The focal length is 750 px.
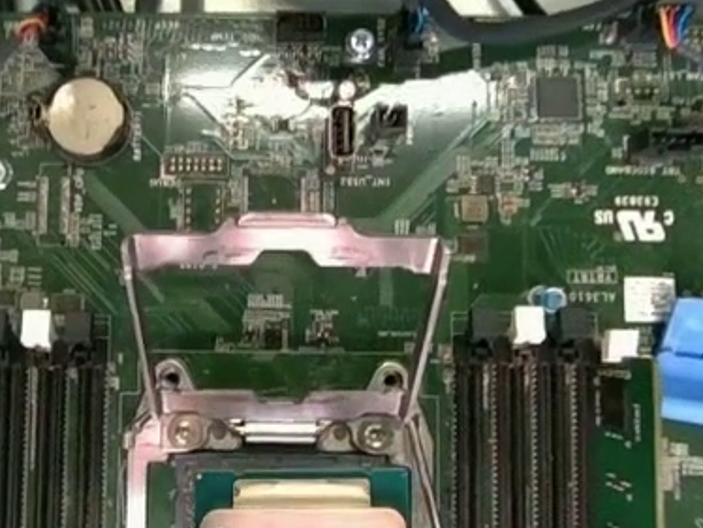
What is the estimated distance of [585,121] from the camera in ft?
0.666

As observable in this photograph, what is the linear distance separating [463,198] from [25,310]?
11.1 cm

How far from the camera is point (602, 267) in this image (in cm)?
20.0

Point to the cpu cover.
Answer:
(284, 248)

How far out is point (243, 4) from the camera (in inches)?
8.26

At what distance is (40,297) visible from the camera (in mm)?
182

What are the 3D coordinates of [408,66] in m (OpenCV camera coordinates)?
(0.015, -0.052, 0.198)

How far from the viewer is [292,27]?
19.3cm

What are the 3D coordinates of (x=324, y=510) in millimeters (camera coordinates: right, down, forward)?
(-6, 50, 153)

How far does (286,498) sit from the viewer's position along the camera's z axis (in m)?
0.154

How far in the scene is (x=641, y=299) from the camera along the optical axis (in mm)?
200

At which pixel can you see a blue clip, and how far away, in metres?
(698, 357), 0.196 metres

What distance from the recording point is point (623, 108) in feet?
0.671

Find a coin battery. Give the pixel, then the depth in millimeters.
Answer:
(89, 119), 182 millimeters

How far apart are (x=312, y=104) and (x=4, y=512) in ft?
0.424

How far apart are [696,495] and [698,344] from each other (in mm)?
38

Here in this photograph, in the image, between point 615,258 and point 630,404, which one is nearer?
point 630,404

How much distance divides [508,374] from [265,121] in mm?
89

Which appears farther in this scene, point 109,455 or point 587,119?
point 587,119
